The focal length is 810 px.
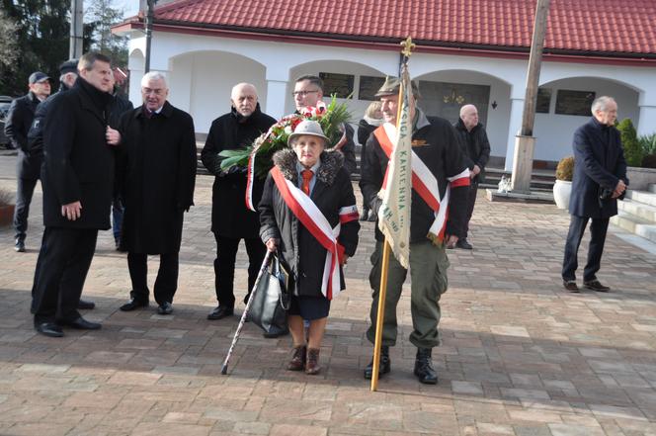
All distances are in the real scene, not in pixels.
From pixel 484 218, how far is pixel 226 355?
992 centimetres

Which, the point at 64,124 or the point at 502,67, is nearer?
the point at 64,124

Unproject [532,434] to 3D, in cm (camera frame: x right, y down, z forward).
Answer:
(112, 119, 448)

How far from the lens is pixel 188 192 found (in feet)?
21.9

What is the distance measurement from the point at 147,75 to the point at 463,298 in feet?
12.1

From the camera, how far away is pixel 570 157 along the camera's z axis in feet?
57.8

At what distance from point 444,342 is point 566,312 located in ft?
5.87

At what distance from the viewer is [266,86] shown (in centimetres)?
2584

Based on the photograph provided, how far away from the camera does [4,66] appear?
4125 centimetres

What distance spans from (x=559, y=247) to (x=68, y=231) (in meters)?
7.70

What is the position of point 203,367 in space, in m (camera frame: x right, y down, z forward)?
(-0.83, 0.99, 5.42)

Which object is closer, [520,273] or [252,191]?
[252,191]

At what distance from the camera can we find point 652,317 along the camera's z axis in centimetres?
754

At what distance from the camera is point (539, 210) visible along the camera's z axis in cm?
1681

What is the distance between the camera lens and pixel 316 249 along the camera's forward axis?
5246 millimetres

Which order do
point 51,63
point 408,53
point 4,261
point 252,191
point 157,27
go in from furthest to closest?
point 51,63 → point 157,27 → point 4,261 → point 252,191 → point 408,53

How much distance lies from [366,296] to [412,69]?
16.8 m

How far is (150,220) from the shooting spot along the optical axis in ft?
21.6

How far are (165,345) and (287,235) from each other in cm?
133

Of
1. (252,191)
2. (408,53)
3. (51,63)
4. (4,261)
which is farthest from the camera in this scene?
(51,63)

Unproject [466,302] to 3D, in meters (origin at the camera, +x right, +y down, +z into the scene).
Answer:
(1.34, 0.81, 7.84)

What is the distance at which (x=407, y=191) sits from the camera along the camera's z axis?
196 inches
